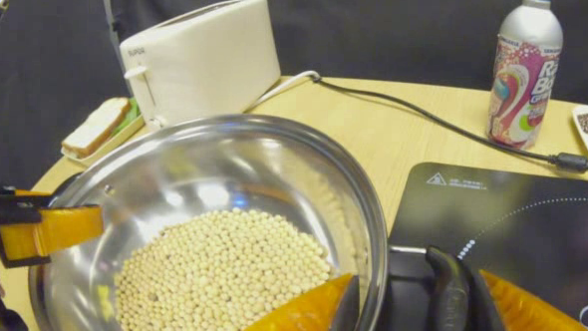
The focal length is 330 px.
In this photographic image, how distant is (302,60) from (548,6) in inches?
19.30

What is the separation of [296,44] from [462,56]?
1.068ft

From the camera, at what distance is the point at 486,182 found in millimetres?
198

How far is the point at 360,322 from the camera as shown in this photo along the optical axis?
0.117 meters

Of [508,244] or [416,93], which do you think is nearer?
[508,244]

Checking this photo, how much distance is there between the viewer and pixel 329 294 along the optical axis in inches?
5.01

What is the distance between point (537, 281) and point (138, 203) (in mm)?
317

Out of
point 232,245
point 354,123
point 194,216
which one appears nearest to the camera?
point 232,245

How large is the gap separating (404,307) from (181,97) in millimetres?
335

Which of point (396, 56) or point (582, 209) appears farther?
point (396, 56)

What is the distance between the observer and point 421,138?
331mm

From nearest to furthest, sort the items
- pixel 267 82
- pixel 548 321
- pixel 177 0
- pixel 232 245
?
pixel 548 321
pixel 232 245
pixel 267 82
pixel 177 0

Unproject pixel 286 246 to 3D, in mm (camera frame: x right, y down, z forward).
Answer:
(-8, 65, 225)

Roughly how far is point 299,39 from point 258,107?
0.229 meters

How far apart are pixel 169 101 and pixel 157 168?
0.404 feet

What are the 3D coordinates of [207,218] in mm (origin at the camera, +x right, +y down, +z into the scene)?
(-77, 50, 268)

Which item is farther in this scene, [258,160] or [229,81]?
[229,81]

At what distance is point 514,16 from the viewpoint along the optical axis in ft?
0.707

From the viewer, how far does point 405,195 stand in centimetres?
21.0

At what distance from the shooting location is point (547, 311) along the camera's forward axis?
7.7cm

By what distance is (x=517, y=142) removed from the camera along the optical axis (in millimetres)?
274

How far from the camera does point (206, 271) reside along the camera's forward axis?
0.729 feet

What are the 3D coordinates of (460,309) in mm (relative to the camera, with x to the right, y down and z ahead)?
(64, 70, 108)
